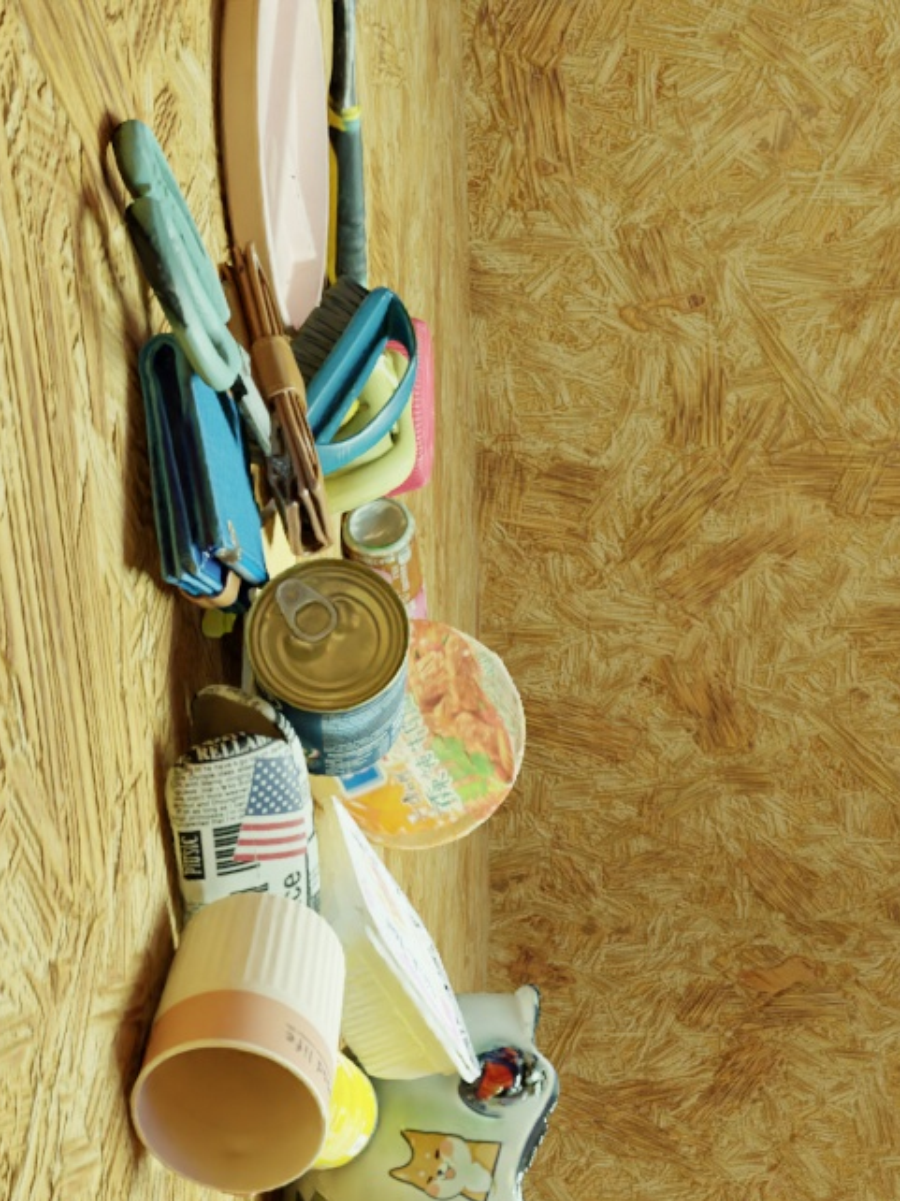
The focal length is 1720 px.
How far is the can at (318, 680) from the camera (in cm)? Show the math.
Edges: (327, 558), (327, 776)
Real size across the line of sight: about 10.5 cm
Size in the image = 776 - 558 = 218 px
Distance = focal length * real size / size in the image = 1720 * 10.5 / 218 = 82.8 cm
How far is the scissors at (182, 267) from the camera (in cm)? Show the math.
Edges: (116, 127), (263, 454)
Real size across the line of sight: about 15.2 cm
Size in the image = sqrt((263 - 116)^2 + (454 - 127)^2) = 359 px
Distance = focal length * real size / size in the image = 1720 * 15.2 / 359 = 72.8 cm
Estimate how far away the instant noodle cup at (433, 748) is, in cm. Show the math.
Edges: (494, 653), (376, 844)
Real size across the line of sight: about 15.2 cm
Size in the image = sqrt((494 - 376)^2 + (844 - 653)^2) = 225 px
Distance = focal length * real size / size in the image = 1720 * 15.2 / 225 = 116.2 cm
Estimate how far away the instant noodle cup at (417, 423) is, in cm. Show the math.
Edges: (431, 330), (336, 517)
Real size across the line of sight: about 17.0 cm
Size in the image = sqrt((431 - 336)^2 + (517 - 330)^2) = 210 px
Distance = focal length * real size / size in the image = 1720 * 17.0 / 210 = 139.2 cm
